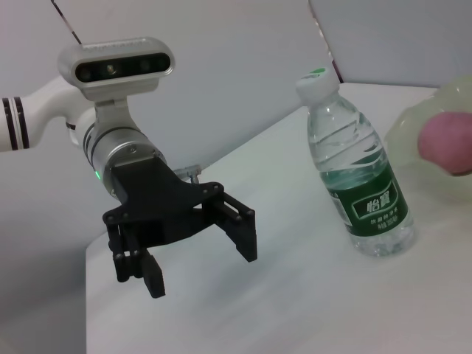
(1) I'd like to know the width of the bottle.
Solution: 0.059 meters.
(2) Report the longest visible dimension of the bottle.
Solution: 0.182 meters.
(3) Give me the depth of the bottle.
Solution: 0.376 meters.
